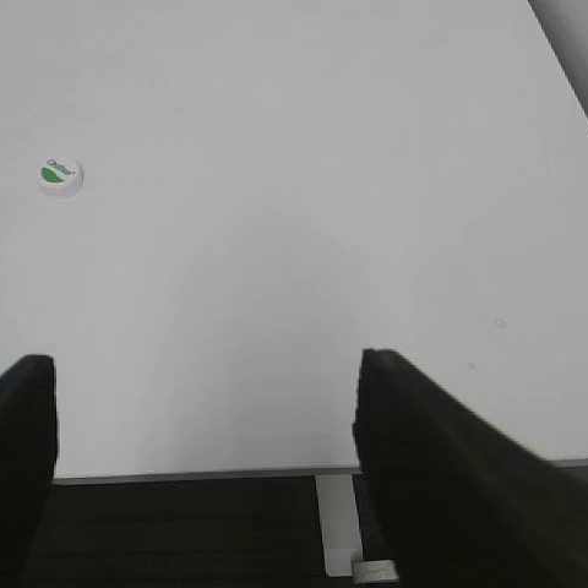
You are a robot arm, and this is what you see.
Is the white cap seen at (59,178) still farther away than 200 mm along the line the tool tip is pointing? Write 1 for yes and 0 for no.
1
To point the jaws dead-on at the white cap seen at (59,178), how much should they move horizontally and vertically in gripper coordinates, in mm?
left: 105 / down: 48
